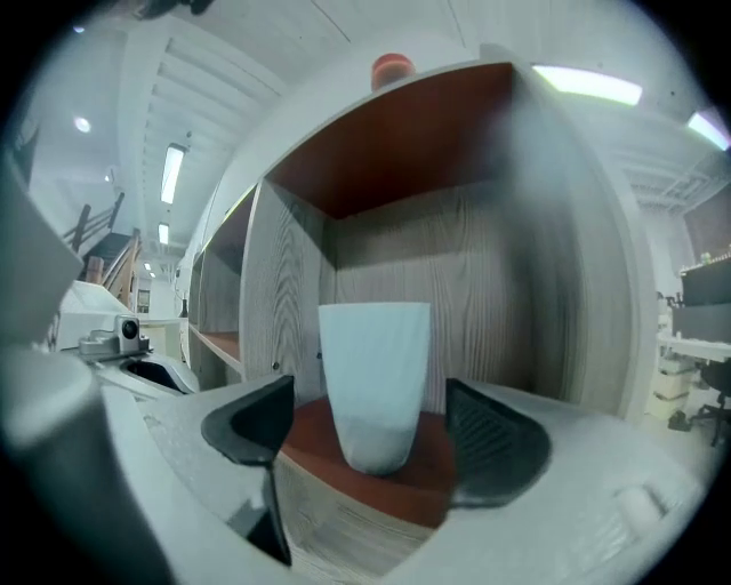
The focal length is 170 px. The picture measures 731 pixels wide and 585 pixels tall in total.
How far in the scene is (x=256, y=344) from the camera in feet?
0.486

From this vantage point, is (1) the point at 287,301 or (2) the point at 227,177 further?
(2) the point at 227,177

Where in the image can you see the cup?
[374, 384]

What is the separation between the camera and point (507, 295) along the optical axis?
13.8 cm

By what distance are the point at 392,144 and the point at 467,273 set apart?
0.143m

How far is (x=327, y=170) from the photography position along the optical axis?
159 millimetres

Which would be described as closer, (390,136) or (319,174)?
(390,136)

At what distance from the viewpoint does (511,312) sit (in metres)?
0.135

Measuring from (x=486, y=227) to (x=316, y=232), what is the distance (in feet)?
0.683

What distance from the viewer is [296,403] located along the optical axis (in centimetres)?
17.5

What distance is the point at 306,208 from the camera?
0.212 m

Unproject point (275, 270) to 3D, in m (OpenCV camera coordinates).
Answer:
(-0.098, -0.023, 0.173)

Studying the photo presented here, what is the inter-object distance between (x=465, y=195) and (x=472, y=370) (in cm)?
18.9

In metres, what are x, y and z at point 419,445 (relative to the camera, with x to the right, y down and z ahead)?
(0.047, 0.134, 0.118)

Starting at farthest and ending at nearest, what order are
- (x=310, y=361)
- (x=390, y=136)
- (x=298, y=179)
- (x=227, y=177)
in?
(x=227, y=177)
(x=310, y=361)
(x=298, y=179)
(x=390, y=136)

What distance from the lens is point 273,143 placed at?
0.513 meters

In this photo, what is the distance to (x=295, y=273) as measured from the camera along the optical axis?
19.6 cm

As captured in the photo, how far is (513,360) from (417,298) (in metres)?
0.117
